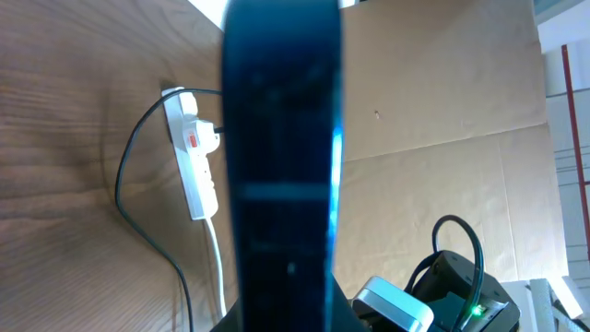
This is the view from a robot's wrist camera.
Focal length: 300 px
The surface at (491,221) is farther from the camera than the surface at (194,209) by 14 inches.
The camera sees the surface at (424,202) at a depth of 33 inches.
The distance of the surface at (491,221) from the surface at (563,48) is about 117 inches.
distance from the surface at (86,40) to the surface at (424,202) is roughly 32 inches
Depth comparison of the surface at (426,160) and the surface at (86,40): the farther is the surface at (426,160).
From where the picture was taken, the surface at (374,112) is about 33 inches away.
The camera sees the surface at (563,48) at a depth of 107 inches.
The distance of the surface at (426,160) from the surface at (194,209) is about 25 inches.
